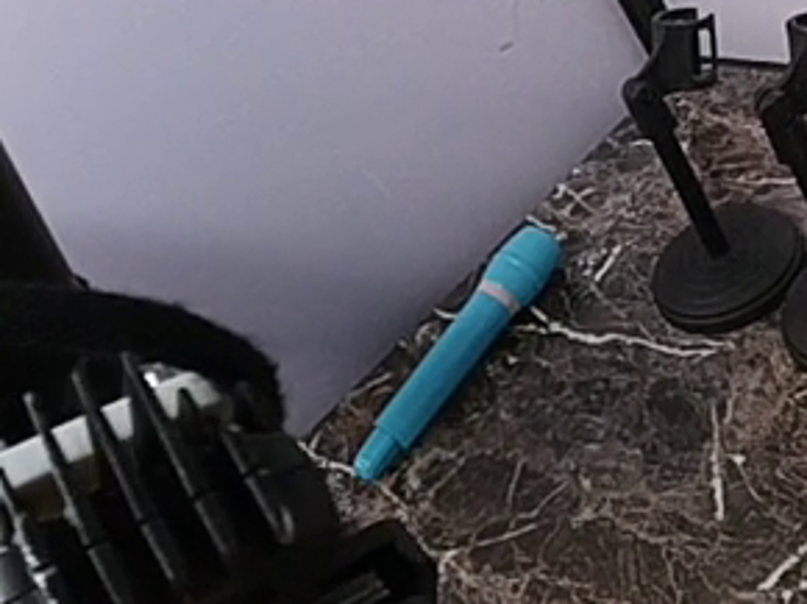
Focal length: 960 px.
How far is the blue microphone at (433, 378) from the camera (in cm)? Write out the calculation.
Physical size ≈ 23.5 cm
Edge pixels: (357, 474), (550, 233)
Size in the image = √((550 − 357)² + (474 − 233)²) = 309 px
Distance from the camera = focal length × physical size ÷ size in the image = 960 × 23.5 ÷ 309 = 73.0 cm
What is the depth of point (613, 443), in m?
0.583
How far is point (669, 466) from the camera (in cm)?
54.4
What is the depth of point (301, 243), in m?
0.802
